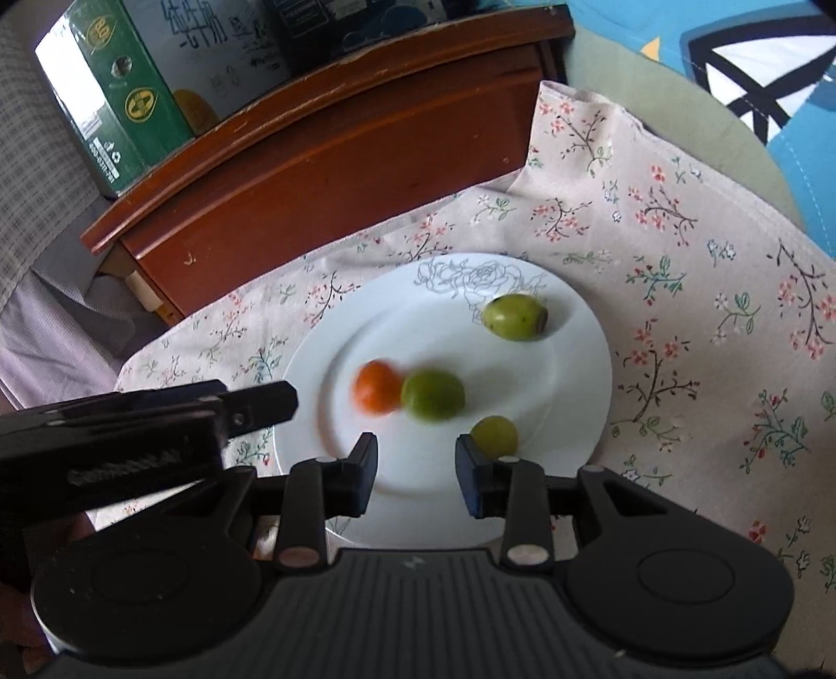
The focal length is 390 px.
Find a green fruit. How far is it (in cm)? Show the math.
Location: (431, 395)
Edges: (401, 395), (464, 395)
Span in pixels = 464 - 401 = 63 px
True span: about 3.4 cm
Distance = focal length * true span / span in pixels = 390 * 3.4 / 63 = 21.0 cm
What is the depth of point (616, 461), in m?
0.161
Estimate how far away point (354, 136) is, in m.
0.280
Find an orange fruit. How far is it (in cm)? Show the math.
Location: (375, 390)
Edges: (373, 414), (380, 359)
Span in pixels = sqrt((380 - 373)^2 + (414 - 359)^2) = 55 px
True span: about 3.2 cm
Distance = focal length * true span / span in pixels = 390 * 3.2 / 55 = 22.7 cm
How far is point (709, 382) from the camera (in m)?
0.165
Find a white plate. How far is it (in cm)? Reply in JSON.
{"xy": [419, 314], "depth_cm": 26.8}
